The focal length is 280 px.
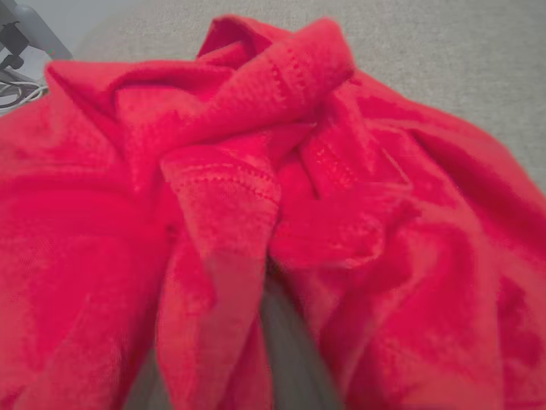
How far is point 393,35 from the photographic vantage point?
17.3 centimetres

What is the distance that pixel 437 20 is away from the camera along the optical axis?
17.7cm

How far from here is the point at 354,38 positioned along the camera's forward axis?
174 millimetres

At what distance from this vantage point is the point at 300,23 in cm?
18.6

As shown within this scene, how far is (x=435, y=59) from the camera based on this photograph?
0.163m

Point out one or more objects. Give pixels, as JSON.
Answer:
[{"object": "garment", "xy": [225, 199]}]

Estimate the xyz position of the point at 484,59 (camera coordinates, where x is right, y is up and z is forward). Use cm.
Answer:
(11.1, 7.7, 16.1)

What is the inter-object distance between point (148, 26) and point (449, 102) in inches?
8.32

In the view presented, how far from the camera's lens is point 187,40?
0.626ft

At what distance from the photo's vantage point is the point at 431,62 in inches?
6.35

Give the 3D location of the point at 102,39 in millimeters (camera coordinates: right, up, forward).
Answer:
(-138, 136, 214)

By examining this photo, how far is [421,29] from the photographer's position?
0.174 meters
